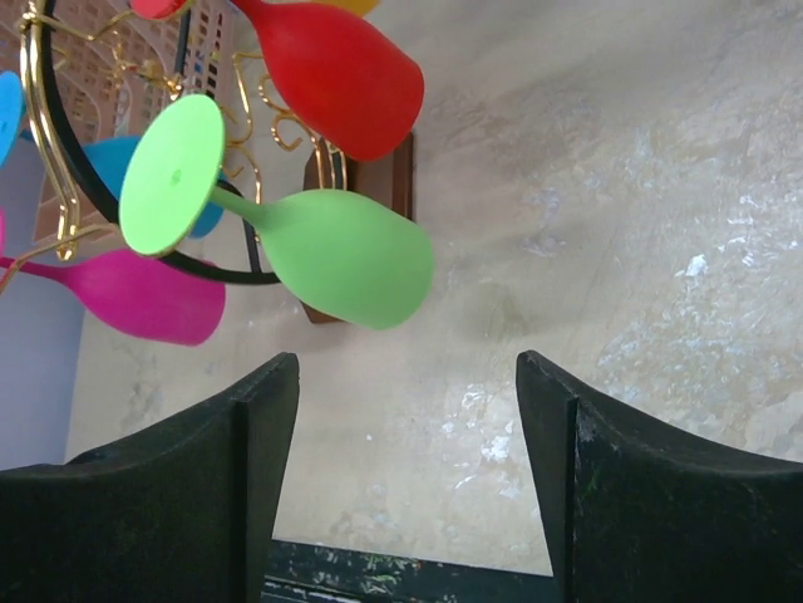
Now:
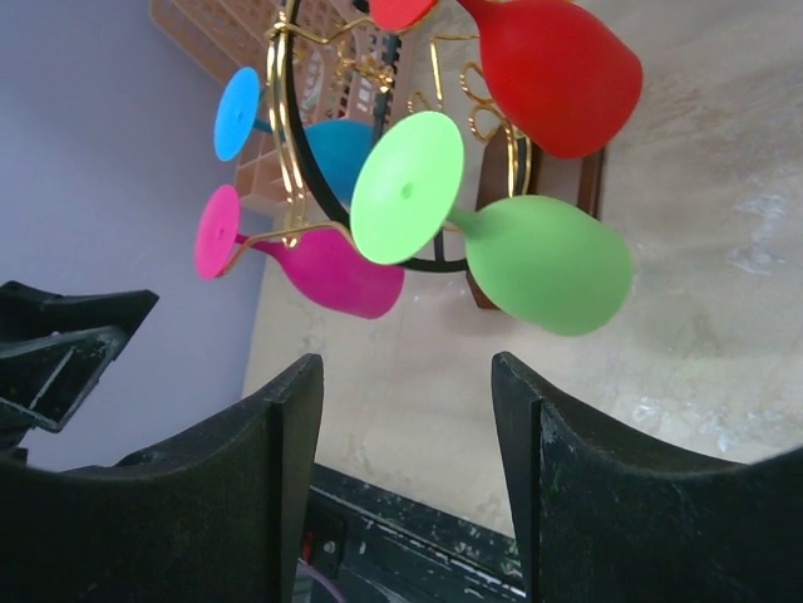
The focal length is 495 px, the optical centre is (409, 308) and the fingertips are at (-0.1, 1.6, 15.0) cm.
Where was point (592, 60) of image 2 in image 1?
[371, 62]
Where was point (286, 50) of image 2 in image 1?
[41, 45]
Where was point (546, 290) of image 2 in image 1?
[347, 278]
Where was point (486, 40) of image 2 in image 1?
[264, 40]
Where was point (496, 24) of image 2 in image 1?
[271, 24]
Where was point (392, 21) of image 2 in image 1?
[148, 11]
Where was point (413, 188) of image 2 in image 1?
[181, 174]
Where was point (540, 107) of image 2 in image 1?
[327, 105]
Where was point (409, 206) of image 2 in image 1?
[178, 191]
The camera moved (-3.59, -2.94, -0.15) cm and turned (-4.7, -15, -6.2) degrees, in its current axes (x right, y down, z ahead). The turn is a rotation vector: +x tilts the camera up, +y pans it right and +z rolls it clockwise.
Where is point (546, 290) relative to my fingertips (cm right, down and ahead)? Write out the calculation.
Same point in image 1: (347, 278)
Lens distortion: small
Without the rotation = (347, 278) rotated by (4.7, 15, 6.2) degrees = (483, 237)
Parallax in x = 483 − 546 = -63 px
Pixels from centre = 483 − 409 = 74 px
Depth = (focal length × move right − pixels from centre × move ahead) ÷ parallax = (495 × (-3.59) − 74 × (-0.15)) ÷ (-63) = (-1777.05 − (-11.1)) ÷ (-63) = -1765.95 ÷ (-63) = 28.0 cm
Right of the camera = (x − centre x) × depth ÷ focal length = (546 − 409) × 28.0 ÷ 495 = 7.7 cm
Down from the camera = (y − centre y) × depth ÷ focal length = (290 − 308) × 28.0 ÷ 495 = -1.0 cm
From the fingertips = (right, down, depth) − fingertips = (7.7, -1.0, 28.0) − (-0.1, 1.6, 15.0) = (7.8, -2.6, 13.0) cm
Between the fingers? no
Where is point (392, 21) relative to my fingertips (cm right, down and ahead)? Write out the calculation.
Same point in image 1: (148, 11)
Lens distortion: small
Without the rotation = (148, 11) rotated by (4.7, 15, 6.2) degrees = (320, -36)
Parallax in x = 320 − 392 = -72 px
Pixels from centre = 320 − 409 = -89 px
Depth = (focal length × move right − pixels from centre × move ahead) ÷ parallax = (495 × (-3.59) − (-89) × (-0.15)) ÷ (-72) = (-1777.05 − 13.35) ÷ (-72) = -1790.4 ÷ (-72) = 24.9 cm
Right of the camera ≈ -0.9 cm
Down from the camera ≈ -14.6 cm
From the fingertips = (right, down, depth) − fingertips = (-0.9, -14.6, 24.9) − (-0.1, 1.6, 15.0) = (-0.8, -16.2, 9.9) cm
Between the fingers? no
